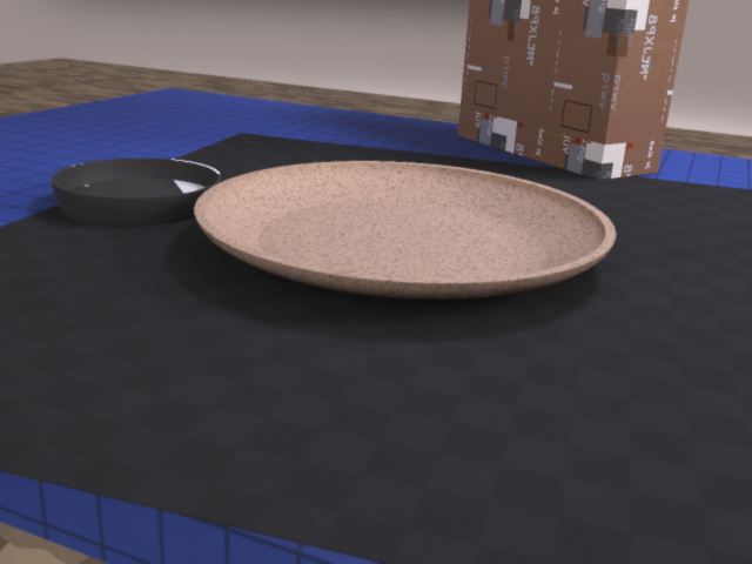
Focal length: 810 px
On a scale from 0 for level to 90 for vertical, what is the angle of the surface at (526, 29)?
~90°.
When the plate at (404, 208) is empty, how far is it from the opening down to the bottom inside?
~0.6 inches.
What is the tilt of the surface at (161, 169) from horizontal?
~79°.
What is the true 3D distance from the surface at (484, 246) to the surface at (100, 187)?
~8.4 inches.
